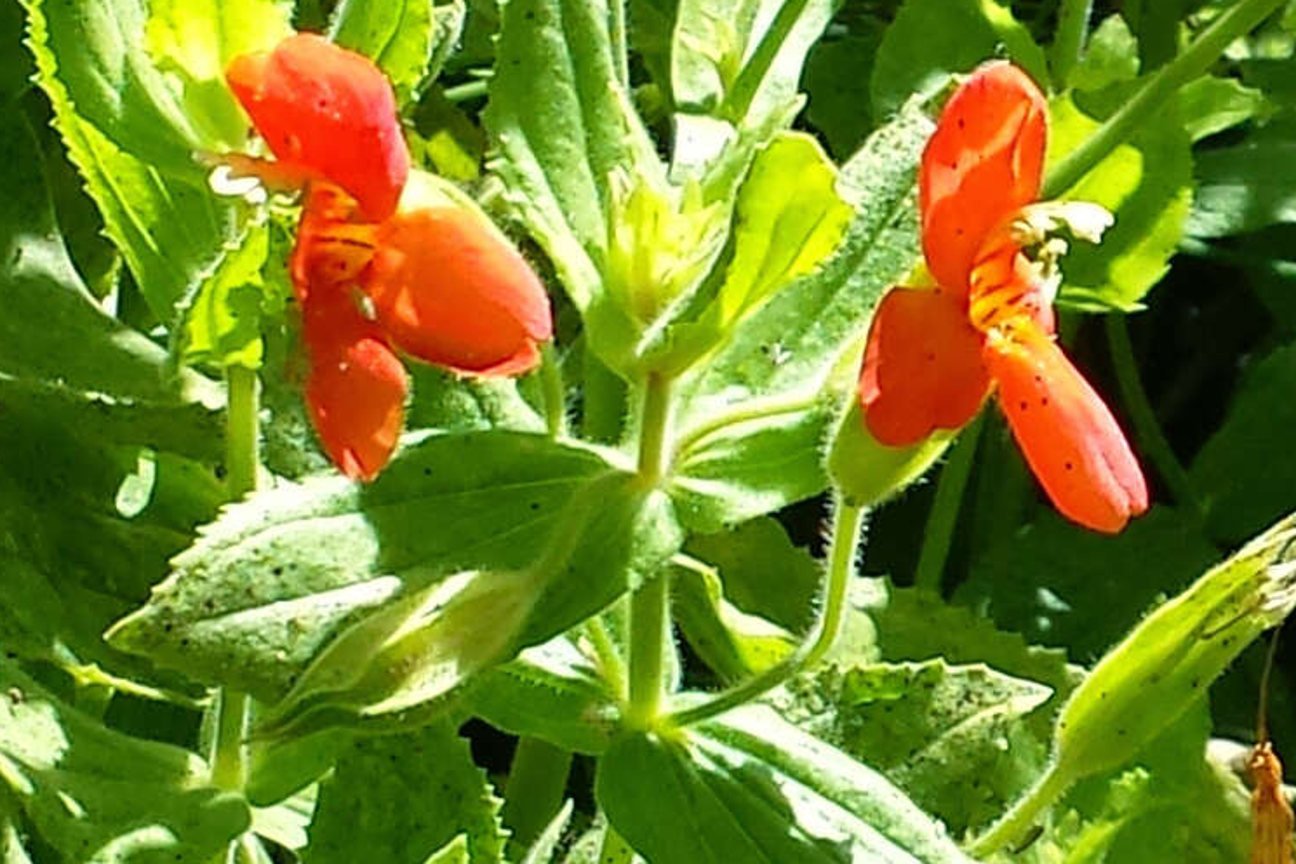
**Edge to edge, how wide is the orange petal at pixel column 978, row 171? I need it in centimeters.**
1.0 centimeters or so.

**Please report the distance between the lens and the orange petal at pixel column 978, row 171. I need it in centimeters.**
Looks like 40.5 centimeters.

